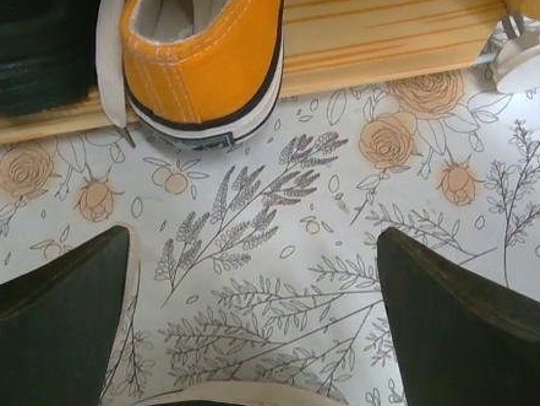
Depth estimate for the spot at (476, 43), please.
229 mm
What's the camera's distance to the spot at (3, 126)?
213 mm
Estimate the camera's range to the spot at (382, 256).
149 mm
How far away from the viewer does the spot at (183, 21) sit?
185 mm
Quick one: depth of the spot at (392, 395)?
205 mm
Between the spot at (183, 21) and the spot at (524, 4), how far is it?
162 mm
